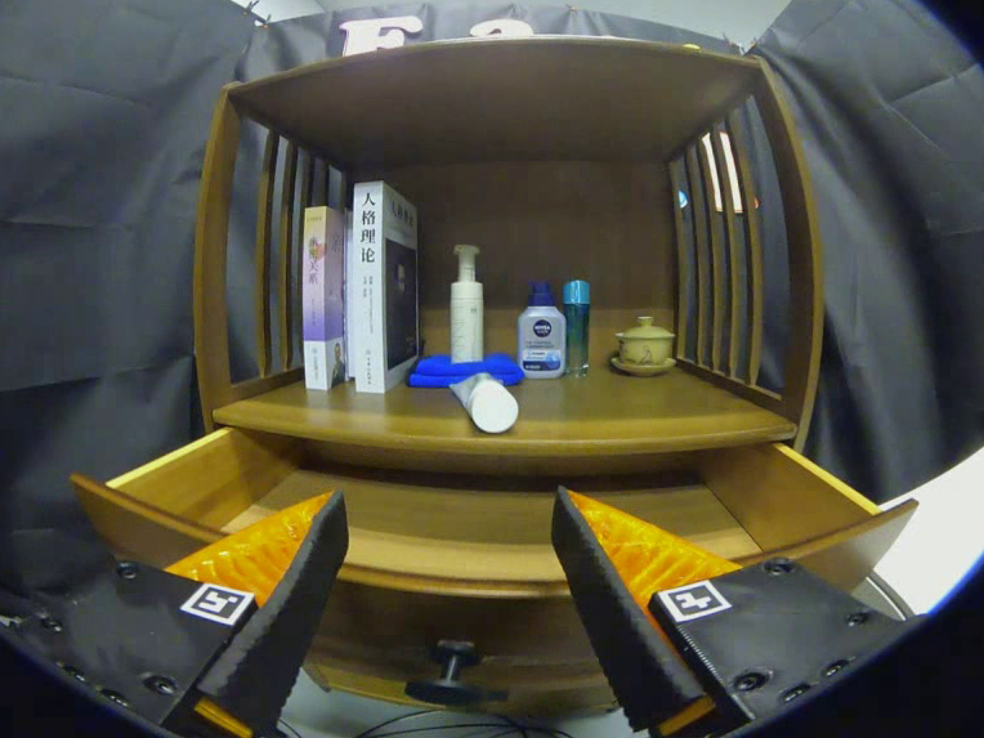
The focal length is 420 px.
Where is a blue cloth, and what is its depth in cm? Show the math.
Pixel: (437, 371)
Endpoints: (413, 371), (520, 369)
Span in the image = √((520 − 413)² + (371 − 369)²) = 107 px
Physical span ≈ 12.7 cm
Depth = focal length × physical span / span in the image = 420 × 12.7 / 107 = 49.9 cm
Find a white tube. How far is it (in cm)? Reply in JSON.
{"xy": [482, 394], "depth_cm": 32.6}
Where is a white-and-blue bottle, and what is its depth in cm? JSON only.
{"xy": [540, 339], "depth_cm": 52.3}
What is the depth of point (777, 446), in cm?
26.2
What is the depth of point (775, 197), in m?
0.923
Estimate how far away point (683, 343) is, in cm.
56.6
